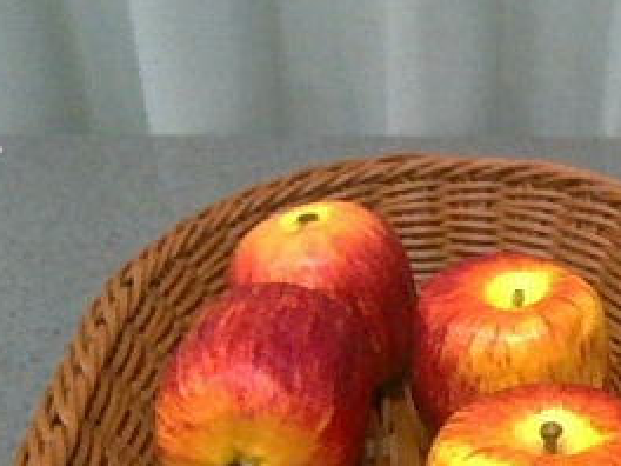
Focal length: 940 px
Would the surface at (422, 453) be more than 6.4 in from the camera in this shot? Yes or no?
yes
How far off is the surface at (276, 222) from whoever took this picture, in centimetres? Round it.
34 cm
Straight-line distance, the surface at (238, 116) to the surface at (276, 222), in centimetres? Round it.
32 cm
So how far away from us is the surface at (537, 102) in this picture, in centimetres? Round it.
63 cm
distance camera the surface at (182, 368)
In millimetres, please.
276 mm
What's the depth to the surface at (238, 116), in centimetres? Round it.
65 cm
